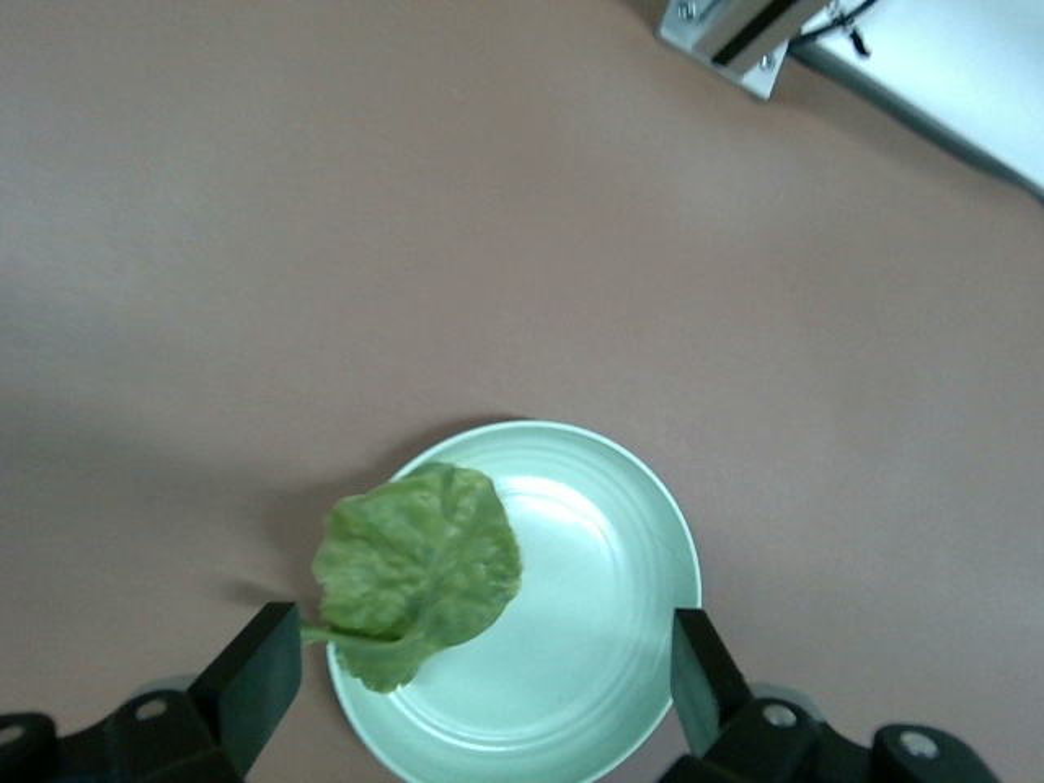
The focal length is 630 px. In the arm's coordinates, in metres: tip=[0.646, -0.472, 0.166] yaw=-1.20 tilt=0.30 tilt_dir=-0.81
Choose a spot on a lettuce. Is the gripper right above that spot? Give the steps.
Lettuce: at (418, 563)
Spot straight below the gripper: (425, 538)
Offset right in the image ≈ -0.004 m
Offset up in the image ≈ -0.011 m
Image right, in the arm's axes = (cos(yaw), sin(yaw)) = (cos(-1.20), sin(-1.20)) = (0.362, -0.932)
Image up, in the arm's axes = (-sin(yaw), cos(yaw)) = (0.932, 0.362)
Move = offset right * image right + offset up * image up = -0.004 * (0.362, -0.932) + (-0.011) * (0.932, 0.362) = (-0.012, 0.000) m
New position = tip + move = (0.646, -0.472) + (-0.012, 0.000) = (0.634, -0.472) m
Distance to move = sqrt((-0.012)^2 + 0.000^2) = 0.012 m
Lined up (within 0.02 m)? 0.012 < 0.02, so yes
